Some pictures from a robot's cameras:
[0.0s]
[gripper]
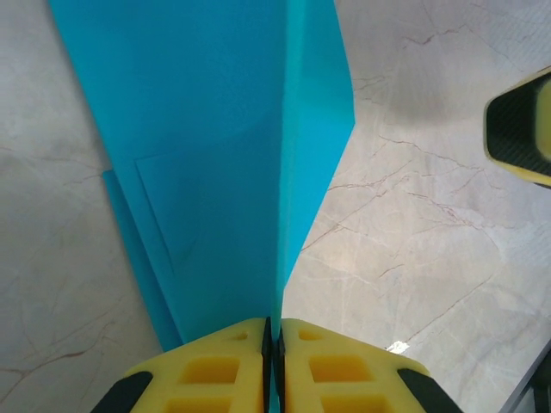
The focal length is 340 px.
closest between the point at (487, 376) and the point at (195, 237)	The point at (195, 237).
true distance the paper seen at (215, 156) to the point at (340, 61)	6.9 cm.
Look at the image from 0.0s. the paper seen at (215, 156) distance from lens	9.9 cm.
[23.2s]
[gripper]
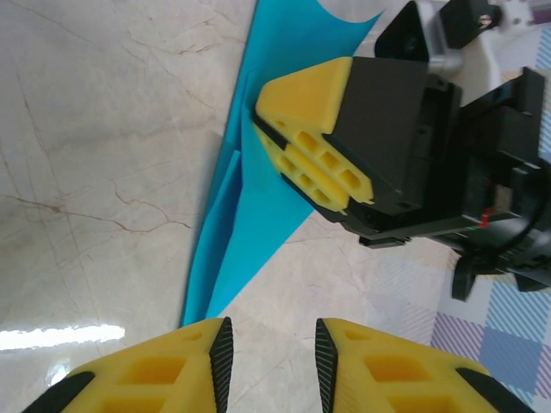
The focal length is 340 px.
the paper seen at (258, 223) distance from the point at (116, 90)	9.3 cm.
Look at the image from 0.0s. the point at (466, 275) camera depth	19.6 cm.
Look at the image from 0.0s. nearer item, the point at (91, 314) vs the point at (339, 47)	The point at (91, 314).
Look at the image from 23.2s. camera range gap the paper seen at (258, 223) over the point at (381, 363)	10.7 cm.
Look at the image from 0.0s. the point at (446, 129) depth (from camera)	18.3 cm.
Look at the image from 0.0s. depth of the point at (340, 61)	13.2 cm.
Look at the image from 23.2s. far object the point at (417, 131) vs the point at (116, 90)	The point at (417, 131).
